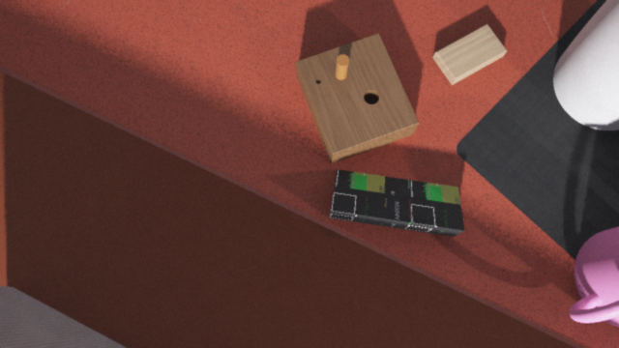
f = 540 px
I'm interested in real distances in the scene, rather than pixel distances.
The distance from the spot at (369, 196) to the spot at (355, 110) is 78 mm.
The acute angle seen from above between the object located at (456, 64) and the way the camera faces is 61°.
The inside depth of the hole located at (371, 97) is 21 mm.
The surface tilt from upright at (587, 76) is 3°.
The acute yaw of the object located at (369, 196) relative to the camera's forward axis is 80°.
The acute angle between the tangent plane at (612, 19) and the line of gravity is 1°.
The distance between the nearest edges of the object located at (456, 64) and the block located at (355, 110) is 50 mm.
